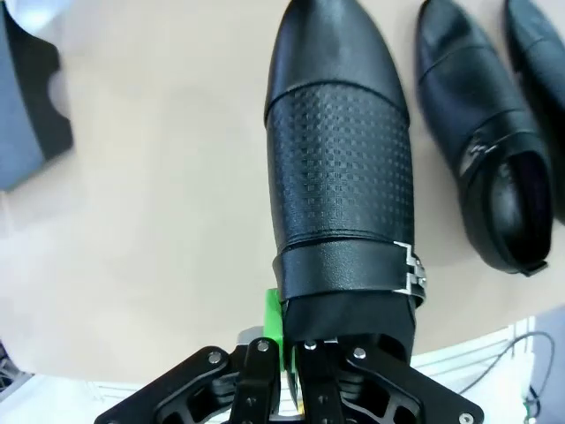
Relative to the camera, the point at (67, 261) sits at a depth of 40.6 centimeters.
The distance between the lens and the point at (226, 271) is 36.1 centimeters.
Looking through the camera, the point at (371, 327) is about 11.9 centimeters away.
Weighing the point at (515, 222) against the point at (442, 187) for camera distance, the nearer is the point at (515, 222).
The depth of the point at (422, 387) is 7.9 centimeters.
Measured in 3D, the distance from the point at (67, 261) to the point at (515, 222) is 56.6 centimeters.
